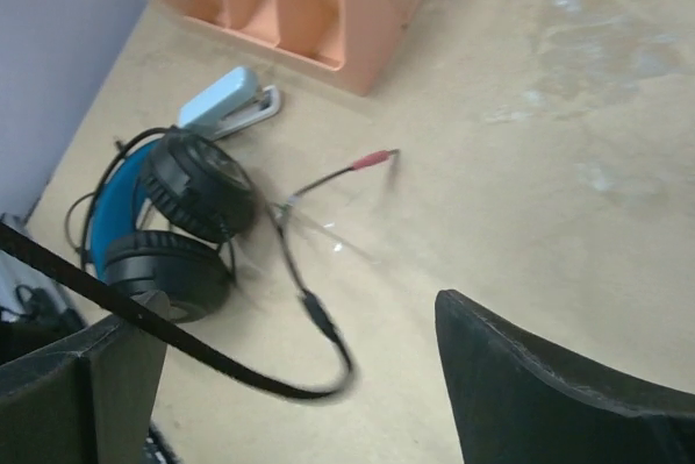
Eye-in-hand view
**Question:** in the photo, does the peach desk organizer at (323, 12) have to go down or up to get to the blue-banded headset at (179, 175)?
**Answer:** down

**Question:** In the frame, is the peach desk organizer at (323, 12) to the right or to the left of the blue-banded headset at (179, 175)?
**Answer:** right

